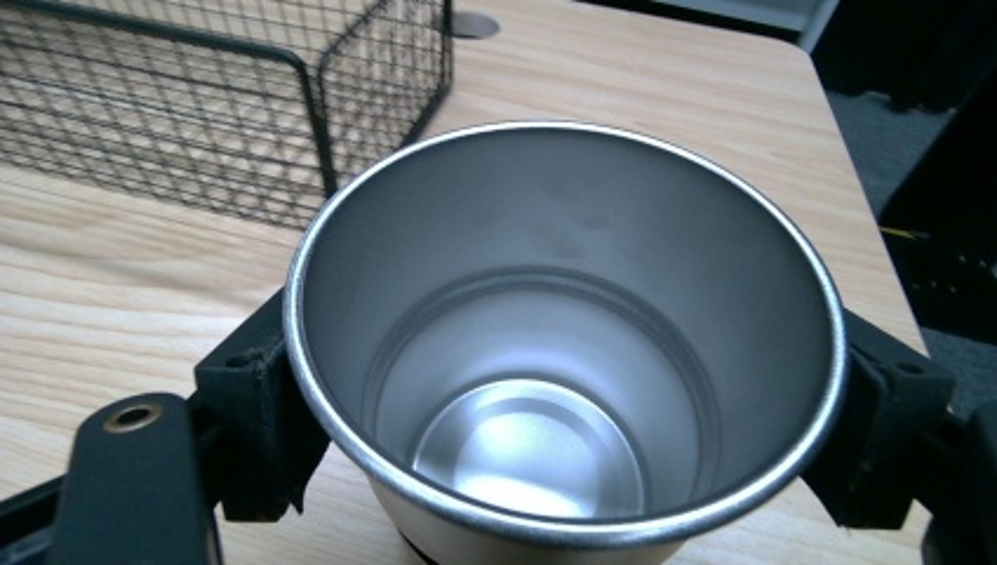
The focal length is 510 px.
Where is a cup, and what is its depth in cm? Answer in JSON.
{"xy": [565, 342], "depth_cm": 12.3}
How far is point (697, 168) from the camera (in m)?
0.091
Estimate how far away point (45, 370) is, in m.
0.160
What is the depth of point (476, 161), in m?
0.096
